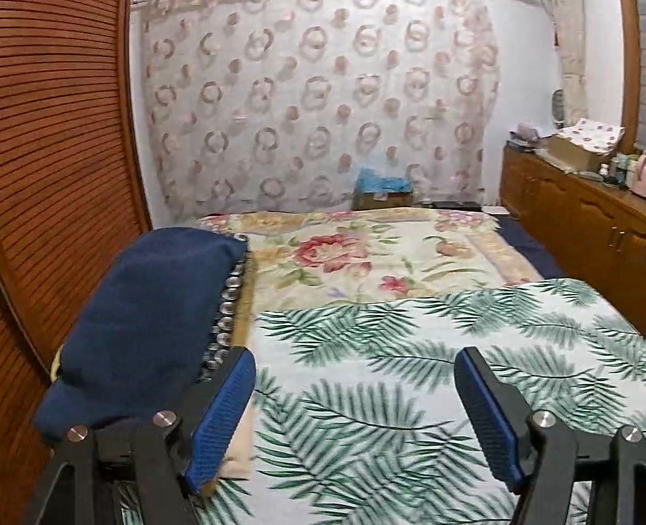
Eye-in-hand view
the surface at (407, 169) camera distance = 2.12 m
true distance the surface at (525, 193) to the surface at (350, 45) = 1.49 m
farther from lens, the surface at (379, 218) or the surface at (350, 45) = the surface at (350, 45)
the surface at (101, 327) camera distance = 0.28 m
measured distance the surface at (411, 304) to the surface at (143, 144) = 2.19 m
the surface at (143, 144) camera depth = 1.93 m
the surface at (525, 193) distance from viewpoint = 1.88 m
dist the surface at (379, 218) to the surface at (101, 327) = 1.30 m
